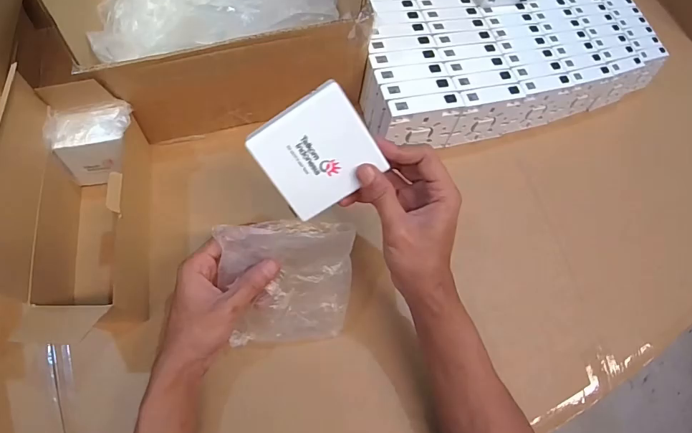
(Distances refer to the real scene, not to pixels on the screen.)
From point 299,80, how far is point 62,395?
16.79 inches

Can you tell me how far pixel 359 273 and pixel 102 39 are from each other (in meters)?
0.37

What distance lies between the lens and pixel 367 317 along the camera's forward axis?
1.487 feet

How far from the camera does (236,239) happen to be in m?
0.36

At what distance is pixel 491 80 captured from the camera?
1.557 feet

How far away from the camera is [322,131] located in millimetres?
336

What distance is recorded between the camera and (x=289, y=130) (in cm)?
33.1

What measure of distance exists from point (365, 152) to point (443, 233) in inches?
3.61

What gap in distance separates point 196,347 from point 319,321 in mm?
120

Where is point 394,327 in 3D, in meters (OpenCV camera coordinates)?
(0.054, 0.117, 0.455)

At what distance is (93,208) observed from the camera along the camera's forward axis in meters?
0.45

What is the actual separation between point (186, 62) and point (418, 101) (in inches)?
9.43

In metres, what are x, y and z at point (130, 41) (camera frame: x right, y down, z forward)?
(-0.225, -0.184, 0.400)

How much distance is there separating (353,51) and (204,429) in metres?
0.41

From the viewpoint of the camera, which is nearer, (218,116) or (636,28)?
(218,116)

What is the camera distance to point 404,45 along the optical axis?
1.559 ft

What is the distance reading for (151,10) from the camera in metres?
0.42

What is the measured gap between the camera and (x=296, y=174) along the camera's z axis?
1.137ft

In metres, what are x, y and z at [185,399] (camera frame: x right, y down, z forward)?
(-0.132, 0.165, 0.345)
